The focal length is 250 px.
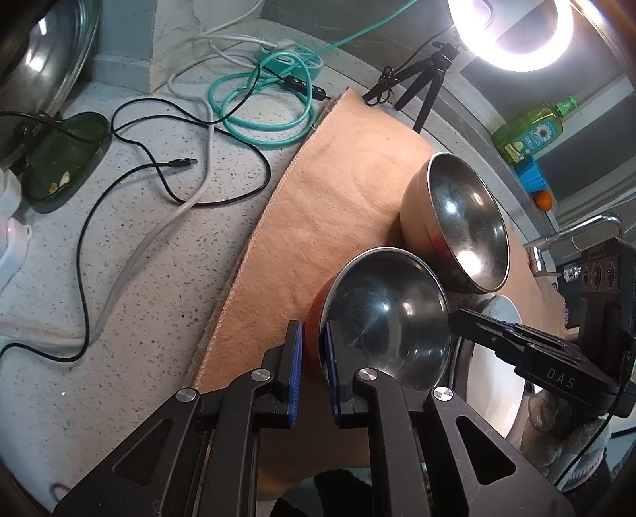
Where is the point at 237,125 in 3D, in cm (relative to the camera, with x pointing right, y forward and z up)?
(-8.9, 24.3, 16.2)

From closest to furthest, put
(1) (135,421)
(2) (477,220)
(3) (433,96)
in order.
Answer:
(1) (135,421)
(2) (477,220)
(3) (433,96)

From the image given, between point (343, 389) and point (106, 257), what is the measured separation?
207 mm

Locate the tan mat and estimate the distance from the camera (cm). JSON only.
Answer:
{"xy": [338, 191], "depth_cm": 22.2}

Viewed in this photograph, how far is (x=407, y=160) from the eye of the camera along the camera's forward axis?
0.29 metres

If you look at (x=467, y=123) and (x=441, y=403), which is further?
(x=467, y=123)

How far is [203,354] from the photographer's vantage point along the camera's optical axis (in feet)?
0.45

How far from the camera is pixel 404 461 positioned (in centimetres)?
4.1

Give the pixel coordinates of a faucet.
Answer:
[587, 224]

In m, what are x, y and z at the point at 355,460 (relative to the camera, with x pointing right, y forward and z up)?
(0.035, 0.154, -0.164)

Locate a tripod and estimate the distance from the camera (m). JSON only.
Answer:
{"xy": [431, 98], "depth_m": 0.282}

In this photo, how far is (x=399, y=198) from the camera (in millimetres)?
256

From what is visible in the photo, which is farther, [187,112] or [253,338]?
[187,112]

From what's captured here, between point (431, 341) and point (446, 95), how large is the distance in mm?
535

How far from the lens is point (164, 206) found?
18.6 centimetres

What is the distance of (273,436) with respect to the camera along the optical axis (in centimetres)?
13.9

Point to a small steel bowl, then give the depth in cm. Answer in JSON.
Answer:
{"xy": [390, 318], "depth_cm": 16.7}

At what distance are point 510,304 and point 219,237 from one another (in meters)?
0.33

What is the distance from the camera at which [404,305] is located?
17.2 cm

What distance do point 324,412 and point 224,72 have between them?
0.43 metres

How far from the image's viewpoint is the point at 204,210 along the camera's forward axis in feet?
0.66
